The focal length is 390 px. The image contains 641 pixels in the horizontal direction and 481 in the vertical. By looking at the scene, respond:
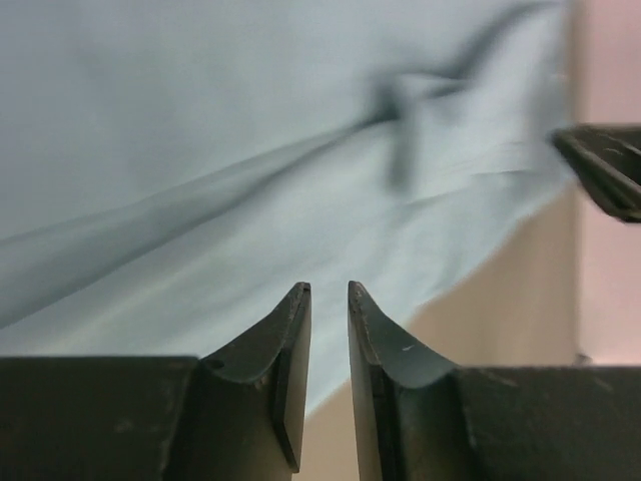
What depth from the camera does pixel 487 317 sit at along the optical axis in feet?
1.198

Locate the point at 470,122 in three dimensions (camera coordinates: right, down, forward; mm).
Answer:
(100, -82, 270)

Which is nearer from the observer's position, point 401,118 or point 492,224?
point 401,118

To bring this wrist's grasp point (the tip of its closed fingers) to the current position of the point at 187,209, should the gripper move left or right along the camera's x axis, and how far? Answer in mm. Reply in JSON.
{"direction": "left", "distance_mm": 58}

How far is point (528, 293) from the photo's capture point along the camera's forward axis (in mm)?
418

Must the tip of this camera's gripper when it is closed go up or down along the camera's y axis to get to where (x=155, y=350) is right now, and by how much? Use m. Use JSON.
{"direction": "down", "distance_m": 0.027}

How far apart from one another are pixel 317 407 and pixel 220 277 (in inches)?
4.26

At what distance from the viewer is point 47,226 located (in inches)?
5.19

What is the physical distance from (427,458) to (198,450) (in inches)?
0.88

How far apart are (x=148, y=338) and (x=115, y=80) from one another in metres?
0.100

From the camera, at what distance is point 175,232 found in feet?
0.530

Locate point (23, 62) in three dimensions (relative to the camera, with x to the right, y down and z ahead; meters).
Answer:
(-0.093, -0.055, 0.120)

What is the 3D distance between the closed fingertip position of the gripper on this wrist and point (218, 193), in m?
0.065

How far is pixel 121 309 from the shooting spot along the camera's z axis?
15.4 centimetres

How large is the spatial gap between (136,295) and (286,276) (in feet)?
0.237

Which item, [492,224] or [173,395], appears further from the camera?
[492,224]

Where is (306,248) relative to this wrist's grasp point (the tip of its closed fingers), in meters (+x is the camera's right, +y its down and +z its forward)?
(-0.011, -0.016, 0.058)

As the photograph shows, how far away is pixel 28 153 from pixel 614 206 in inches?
14.95

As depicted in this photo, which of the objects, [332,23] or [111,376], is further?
[332,23]

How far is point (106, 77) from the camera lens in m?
0.134

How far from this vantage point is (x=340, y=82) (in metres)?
0.198

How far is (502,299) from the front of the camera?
0.380 metres

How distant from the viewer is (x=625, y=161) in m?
0.287

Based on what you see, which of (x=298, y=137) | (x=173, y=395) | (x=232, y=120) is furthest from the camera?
(x=298, y=137)

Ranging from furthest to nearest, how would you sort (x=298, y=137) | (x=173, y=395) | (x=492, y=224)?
(x=492, y=224) > (x=298, y=137) > (x=173, y=395)

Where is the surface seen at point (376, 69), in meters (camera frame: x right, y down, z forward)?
(0.028, -0.094, 0.213)

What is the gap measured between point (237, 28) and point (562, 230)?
438 mm
